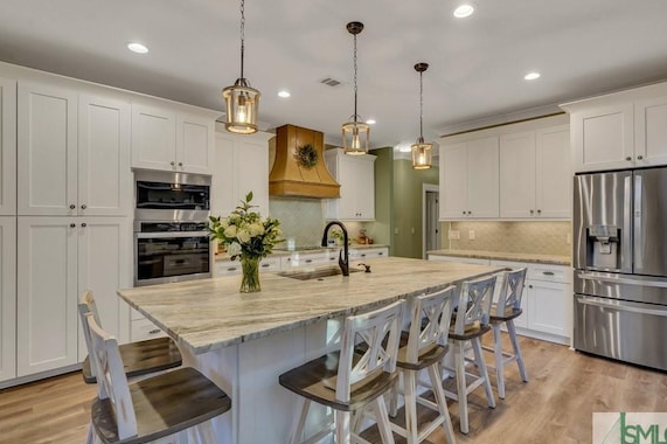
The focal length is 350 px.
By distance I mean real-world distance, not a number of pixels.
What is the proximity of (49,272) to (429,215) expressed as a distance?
6467 mm

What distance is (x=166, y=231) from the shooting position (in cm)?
346

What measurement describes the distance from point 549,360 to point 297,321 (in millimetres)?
3080

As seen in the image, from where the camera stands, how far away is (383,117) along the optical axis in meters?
4.58

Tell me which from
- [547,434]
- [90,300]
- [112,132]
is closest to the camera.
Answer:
[90,300]

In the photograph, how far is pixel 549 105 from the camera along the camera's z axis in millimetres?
4090

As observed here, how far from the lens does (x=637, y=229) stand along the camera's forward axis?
313 cm

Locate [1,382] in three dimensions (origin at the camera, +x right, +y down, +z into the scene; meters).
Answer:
(-2.54, 1.23, 2.78)

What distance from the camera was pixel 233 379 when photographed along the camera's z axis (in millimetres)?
1572

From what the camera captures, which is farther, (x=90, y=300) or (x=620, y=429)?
(x=620, y=429)

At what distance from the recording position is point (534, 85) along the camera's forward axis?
351cm

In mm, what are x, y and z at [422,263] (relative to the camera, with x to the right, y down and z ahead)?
(822, 380, 3264)

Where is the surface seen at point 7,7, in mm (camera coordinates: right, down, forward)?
(-2078, -1369, 2251)

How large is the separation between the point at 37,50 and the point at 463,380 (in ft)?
13.1

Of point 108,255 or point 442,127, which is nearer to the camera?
point 108,255

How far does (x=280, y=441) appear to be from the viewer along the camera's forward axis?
1.74 m

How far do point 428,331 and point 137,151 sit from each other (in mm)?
3010

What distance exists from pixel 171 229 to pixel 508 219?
395 cm

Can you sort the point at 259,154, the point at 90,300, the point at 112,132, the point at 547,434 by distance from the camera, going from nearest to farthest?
the point at 90,300
the point at 547,434
the point at 112,132
the point at 259,154

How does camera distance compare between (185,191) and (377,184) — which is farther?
(377,184)

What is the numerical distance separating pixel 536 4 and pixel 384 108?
84.0 inches

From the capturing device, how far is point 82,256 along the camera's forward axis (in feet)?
10.0

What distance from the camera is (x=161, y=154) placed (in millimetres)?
3470
